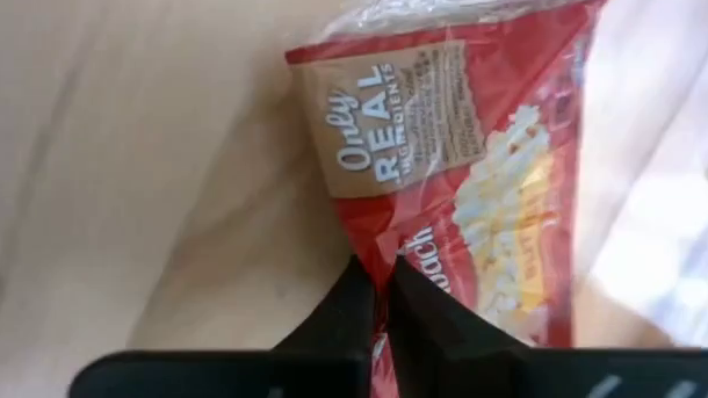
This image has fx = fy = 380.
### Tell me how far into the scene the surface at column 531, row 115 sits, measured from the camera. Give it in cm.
about 12.4 centimetres

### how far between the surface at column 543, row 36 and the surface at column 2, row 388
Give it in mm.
about 162 millimetres

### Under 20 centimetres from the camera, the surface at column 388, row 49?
yes

